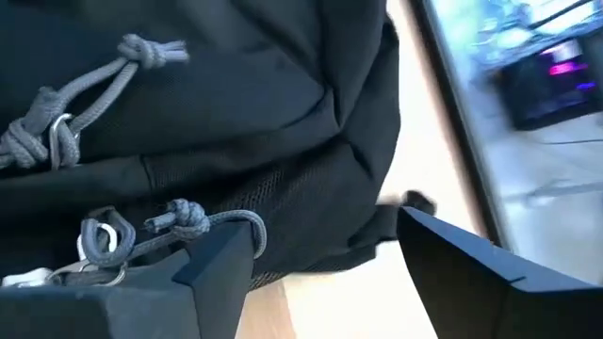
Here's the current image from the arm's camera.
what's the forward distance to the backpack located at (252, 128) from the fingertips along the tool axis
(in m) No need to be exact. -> About 0.06 m
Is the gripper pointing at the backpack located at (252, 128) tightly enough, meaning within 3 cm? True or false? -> False
